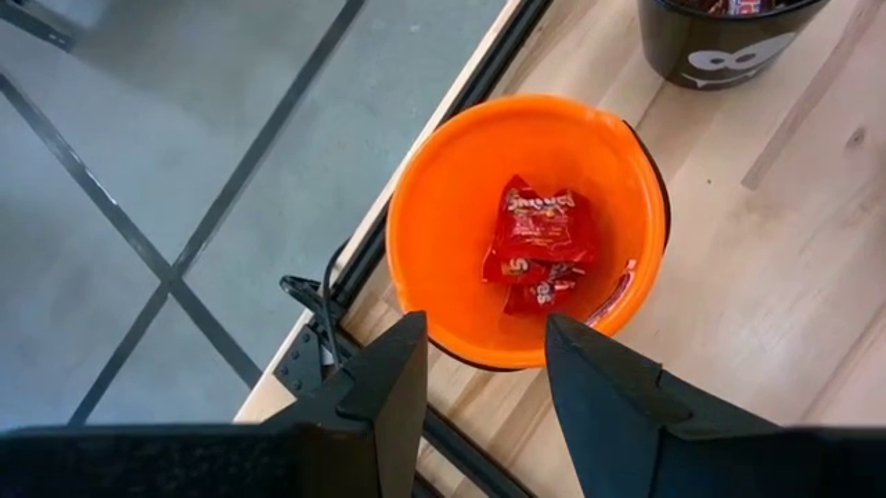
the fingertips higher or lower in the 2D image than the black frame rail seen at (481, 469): higher
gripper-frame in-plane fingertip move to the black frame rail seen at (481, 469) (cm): right by 1.7 and down by 23.4
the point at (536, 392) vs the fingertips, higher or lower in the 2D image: lower
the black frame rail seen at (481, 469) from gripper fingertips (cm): 29.8
